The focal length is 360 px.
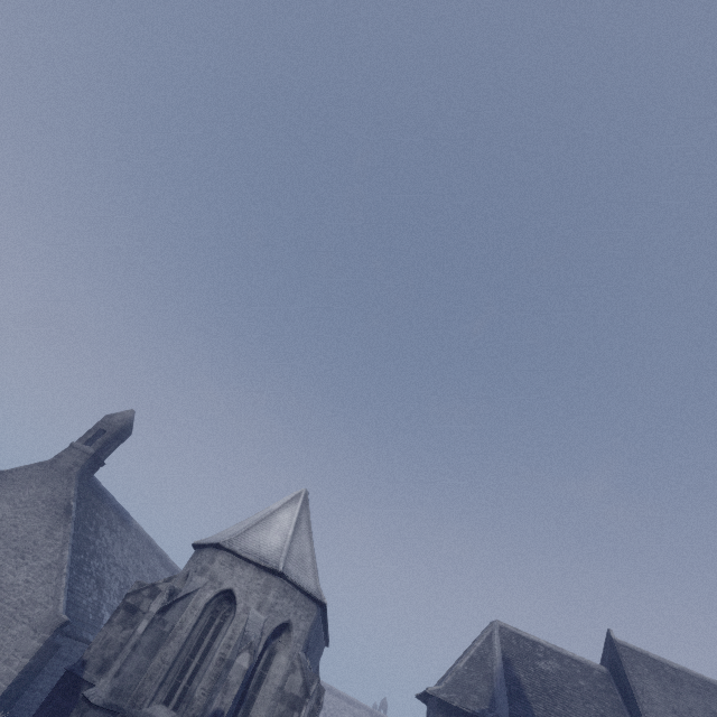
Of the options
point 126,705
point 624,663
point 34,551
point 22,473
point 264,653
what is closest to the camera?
point 126,705

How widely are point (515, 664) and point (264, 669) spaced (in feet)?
42.0

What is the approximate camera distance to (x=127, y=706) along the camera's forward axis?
37.2ft

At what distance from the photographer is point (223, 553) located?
14.6 meters

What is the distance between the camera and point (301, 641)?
1430cm

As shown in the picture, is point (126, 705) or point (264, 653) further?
point (264, 653)

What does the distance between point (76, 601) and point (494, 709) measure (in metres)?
19.9

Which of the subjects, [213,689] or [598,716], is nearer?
[213,689]

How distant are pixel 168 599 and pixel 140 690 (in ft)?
8.10

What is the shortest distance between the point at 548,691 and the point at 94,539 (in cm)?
2501

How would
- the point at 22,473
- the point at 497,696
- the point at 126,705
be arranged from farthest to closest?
the point at 22,473 > the point at 497,696 > the point at 126,705

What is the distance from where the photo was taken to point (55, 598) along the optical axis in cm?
1581

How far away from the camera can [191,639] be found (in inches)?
508

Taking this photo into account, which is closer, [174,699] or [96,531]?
[174,699]

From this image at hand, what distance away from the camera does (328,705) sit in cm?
5541

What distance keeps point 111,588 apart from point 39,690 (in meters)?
5.40

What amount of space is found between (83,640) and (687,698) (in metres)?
29.3

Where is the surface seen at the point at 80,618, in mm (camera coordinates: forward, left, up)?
(17141, 13311, -12454)

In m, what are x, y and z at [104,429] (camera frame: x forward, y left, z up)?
(22.64, 16.03, -4.49)

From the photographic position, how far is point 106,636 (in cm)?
1377

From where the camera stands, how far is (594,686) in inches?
707

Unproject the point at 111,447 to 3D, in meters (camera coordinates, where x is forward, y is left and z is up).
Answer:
(22.64, 15.60, -5.62)

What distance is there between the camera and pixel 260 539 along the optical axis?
51.6ft
